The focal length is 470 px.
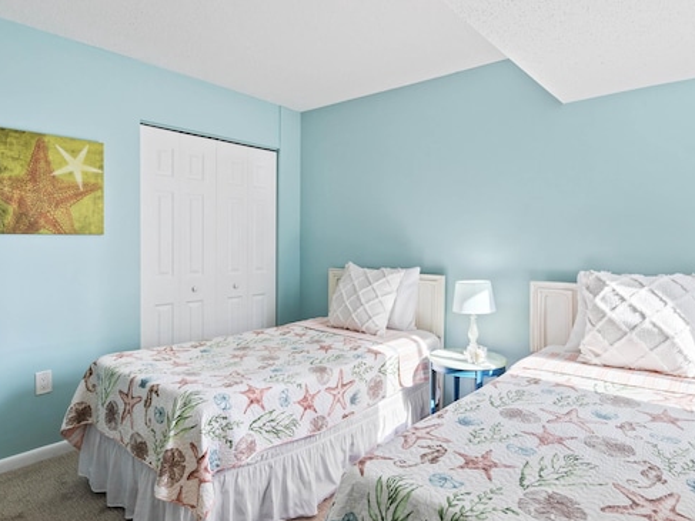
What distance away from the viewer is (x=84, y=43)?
2744 millimetres

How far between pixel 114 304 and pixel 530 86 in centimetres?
296

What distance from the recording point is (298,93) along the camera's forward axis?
3684 millimetres

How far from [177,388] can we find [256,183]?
89.3 inches

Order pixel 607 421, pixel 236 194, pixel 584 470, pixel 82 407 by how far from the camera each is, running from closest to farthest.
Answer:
pixel 584 470
pixel 607 421
pixel 82 407
pixel 236 194

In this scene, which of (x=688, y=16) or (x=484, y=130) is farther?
(x=484, y=130)

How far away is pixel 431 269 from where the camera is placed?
3.45m

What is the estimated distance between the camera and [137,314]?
312cm

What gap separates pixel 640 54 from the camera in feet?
6.98

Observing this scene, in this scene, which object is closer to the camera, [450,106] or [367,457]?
[367,457]

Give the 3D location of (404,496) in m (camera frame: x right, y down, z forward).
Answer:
(0.14, 0.58, 1.22)

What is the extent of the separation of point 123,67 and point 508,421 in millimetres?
2960

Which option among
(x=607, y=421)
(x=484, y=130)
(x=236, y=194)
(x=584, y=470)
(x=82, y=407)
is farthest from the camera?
(x=236, y=194)

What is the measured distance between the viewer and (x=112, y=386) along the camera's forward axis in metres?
2.23

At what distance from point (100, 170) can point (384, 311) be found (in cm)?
201

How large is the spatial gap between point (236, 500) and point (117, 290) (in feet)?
5.30

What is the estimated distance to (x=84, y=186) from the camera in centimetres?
279

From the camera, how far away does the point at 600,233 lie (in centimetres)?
276

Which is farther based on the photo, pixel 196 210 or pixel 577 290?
pixel 196 210

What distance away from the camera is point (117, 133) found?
2.94 m

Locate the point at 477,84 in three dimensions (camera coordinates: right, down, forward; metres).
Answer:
(0.88, -1.20, 3.17)

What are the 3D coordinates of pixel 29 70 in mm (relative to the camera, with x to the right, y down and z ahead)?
(-1772, -1059, 2538)

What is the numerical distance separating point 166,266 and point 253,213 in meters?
0.88
